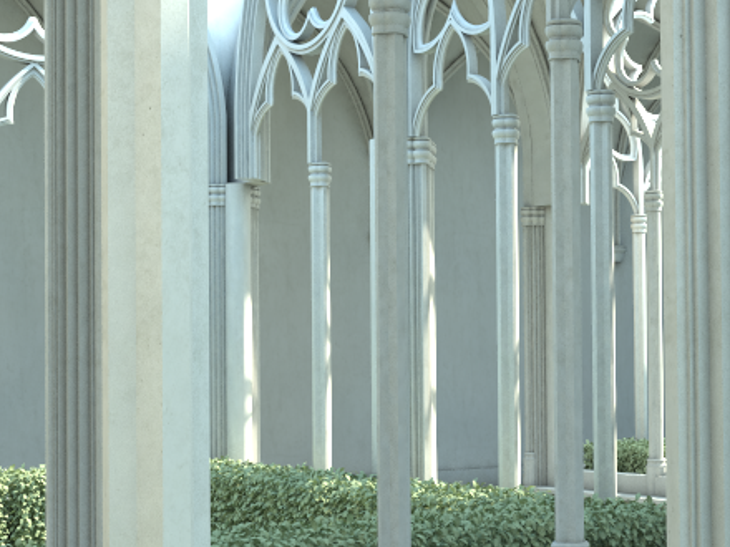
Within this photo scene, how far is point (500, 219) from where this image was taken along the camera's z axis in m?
12.5

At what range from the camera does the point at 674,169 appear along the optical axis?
11.6ft

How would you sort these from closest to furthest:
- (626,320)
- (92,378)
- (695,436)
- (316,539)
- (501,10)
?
1. (695,436)
2. (92,378)
3. (316,539)
4. (501,10)
5. (626,320)

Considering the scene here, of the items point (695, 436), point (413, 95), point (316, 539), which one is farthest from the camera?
point (413, 95)

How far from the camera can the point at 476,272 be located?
950 inches

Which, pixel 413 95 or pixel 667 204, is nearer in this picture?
pixel 667 204

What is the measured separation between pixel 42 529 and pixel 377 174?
25.9 feet

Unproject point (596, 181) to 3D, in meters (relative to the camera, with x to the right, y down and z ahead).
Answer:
(1.81, -0.72, 11.44)

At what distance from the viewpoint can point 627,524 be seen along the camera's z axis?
383 inches

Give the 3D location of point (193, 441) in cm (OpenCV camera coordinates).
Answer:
(-33, 32, 283)

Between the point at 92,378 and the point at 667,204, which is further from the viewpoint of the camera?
the point at 92,378

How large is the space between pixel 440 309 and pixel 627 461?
19.2ft

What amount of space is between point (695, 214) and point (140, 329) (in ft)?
4.71

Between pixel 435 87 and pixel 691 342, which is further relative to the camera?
pixel 435 87

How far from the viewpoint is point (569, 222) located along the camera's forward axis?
29.9 feet

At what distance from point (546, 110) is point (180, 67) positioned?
16.7m

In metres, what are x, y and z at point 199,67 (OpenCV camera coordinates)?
(-0.32, -0.40, 2.90)

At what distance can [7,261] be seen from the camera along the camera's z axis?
2029 cm

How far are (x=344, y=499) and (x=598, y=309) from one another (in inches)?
116

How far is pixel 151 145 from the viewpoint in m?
2.79

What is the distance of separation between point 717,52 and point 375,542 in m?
5.70

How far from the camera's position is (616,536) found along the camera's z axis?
9.65m

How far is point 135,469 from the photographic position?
2772 millimetres
